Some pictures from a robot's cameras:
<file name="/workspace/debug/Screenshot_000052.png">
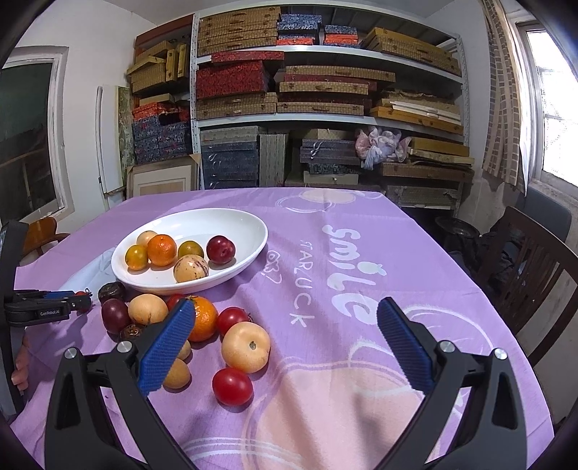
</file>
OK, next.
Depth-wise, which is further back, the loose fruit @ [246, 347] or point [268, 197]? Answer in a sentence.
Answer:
Point [268, 197] is the more distant one.
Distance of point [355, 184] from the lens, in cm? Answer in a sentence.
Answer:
The depth is 134.5 cm.
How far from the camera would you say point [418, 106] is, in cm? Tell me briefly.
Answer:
104.3 cm from the camera.
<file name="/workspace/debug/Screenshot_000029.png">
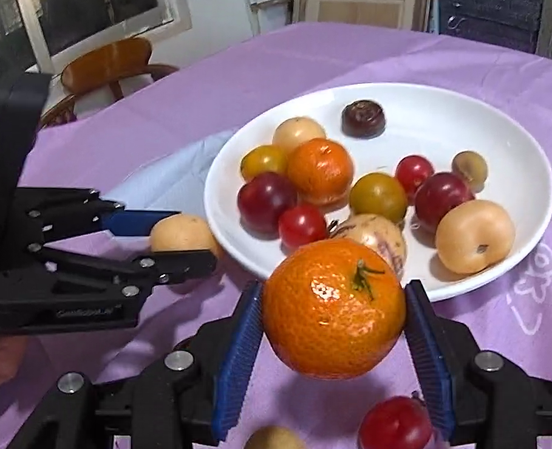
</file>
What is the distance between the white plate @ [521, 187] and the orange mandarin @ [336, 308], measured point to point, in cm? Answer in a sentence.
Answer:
I'd say 20.8 cm.
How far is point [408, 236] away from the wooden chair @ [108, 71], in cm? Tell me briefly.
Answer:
Straight line: 110.1 cm.
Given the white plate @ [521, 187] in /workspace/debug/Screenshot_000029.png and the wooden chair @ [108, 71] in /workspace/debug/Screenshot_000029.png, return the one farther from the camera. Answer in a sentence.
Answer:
The wooden chair sits farther back.
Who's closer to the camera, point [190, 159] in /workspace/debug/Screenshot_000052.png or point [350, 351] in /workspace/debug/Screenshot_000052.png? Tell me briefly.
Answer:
Looks like point [350, 351] in /workspace/debug/Screenshot_000052.png.
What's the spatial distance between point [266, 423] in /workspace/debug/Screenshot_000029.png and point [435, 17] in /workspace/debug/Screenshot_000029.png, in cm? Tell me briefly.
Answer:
roughly 141.7 cm
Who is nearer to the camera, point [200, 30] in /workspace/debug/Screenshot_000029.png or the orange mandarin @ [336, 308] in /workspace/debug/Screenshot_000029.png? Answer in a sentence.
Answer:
The orange mandarin @ [336, 308] in /workspace/debug/Screenshot_000029.png is the nearer one.
